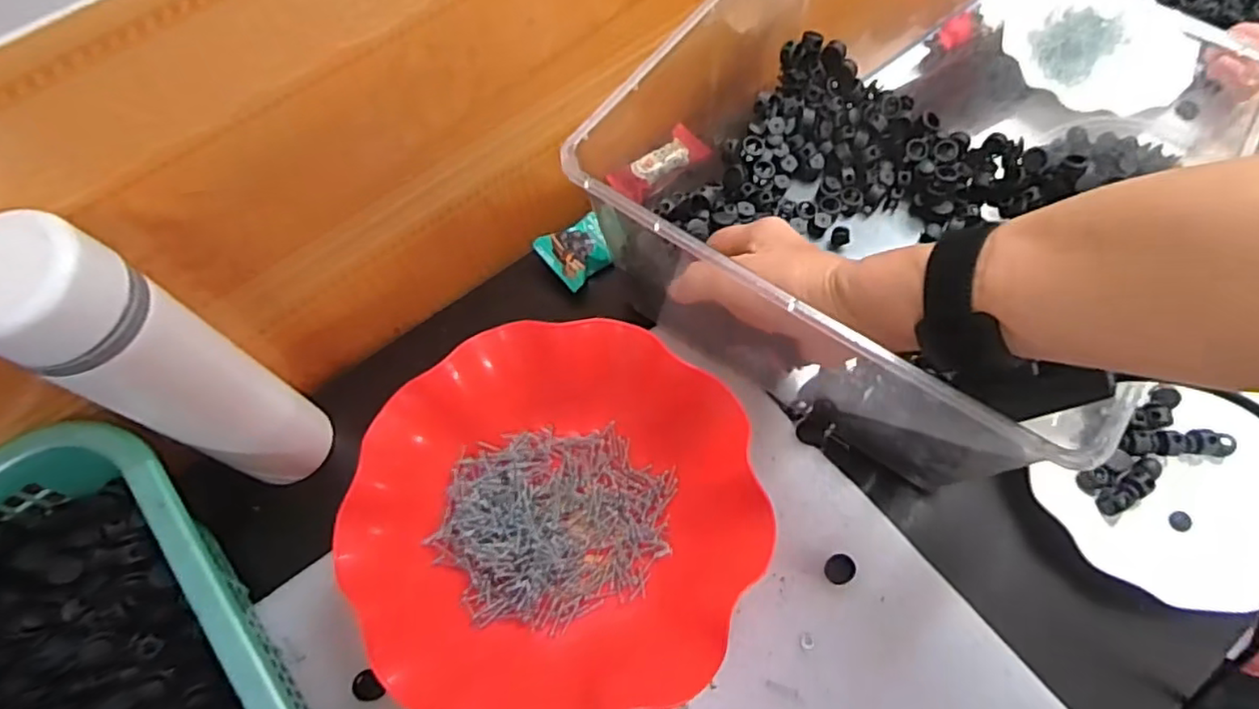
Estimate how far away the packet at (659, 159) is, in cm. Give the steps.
Opposite edges: (620, 194), (697, 136)
True size ≈ 7.6 cm
Apparent size = √((697 - 620)² + (194 - 136)²) = 96 px
Focal length ≈ 650 px
Distance from the camera = focal length × true size / apparent size = 650 × 7.6 / 96 = 51.5 cm
